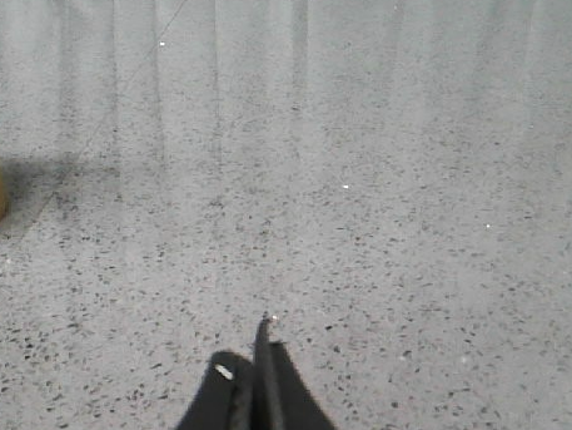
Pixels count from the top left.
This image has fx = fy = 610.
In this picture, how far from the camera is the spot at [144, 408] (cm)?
Depth: 18.8 cm.

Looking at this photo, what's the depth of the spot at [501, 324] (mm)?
It's 226 mm away.

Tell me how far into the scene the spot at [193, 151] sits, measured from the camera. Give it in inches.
Somewhere near 13.9 in.

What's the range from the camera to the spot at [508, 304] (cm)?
It's 23.7 cm away.

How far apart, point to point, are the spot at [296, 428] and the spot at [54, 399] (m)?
It's about 0.132 m.

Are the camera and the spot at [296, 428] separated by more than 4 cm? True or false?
True.

